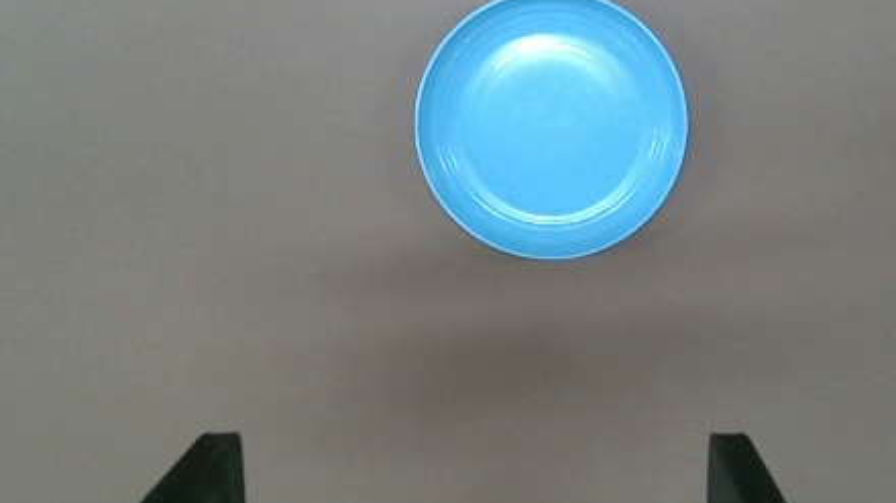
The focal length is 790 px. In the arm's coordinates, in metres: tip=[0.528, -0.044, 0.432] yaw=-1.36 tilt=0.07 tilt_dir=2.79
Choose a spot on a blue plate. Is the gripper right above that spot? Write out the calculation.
Blue plate: pixel (550, 123)
Going straight down, the gripper lands at: (535, 149)
Offset right in the picture ≈ 0.011 m
Offset up in the picture ≈ 0.020 m
Picture right, in the arm's axes = (cos(yaw), sin(yaw)) = (cos(-1.36), sin(-1.36)) = (0.209, -0.978)
Picture up, in the arm's axes = (-sin(yaw), cos(yaw)) = (0.978, 0.209)
Move = offset right × picture right + offset up × picture up = 0.011 × (0.209, -0.978) + 0.020 × (0.978, 0.209) = (0.022, -0.007) m
Goal = tip + move = (0.528, -0.044) + (0.022, -0.007) = (0.550, -0.051) m
Length of the move = √(0.022² + (-0.007)²) = 0.023 m
Lined up (within 0.02 m)? 0.023 ≥ 0.02, so no
